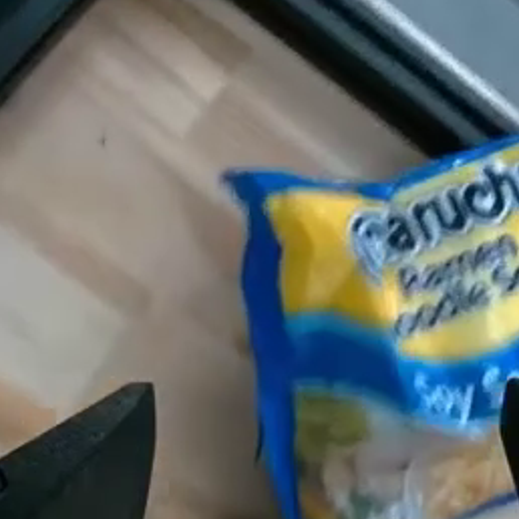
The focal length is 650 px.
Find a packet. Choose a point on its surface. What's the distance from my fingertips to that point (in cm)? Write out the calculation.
Where the fingertips would meet: at (331, 407), depth ≈ 11.0 cm
Packet: at (441, 280), depth ≈ 17.9 cm
Ahead = object depth − fingertip depth = 17.9 − 11.0 = 6.9 cm
Right of the fingertips ≈ 3.6 cm
Down from the fingertips ≈ -2.3 cm
Total distance = √(ahead² + right² + down²) = √(6.9² + 3.6² + (-2.3)²) = 8.1 cm
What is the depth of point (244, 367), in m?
0.198
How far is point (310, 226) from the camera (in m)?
0.161
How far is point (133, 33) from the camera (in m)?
0.206
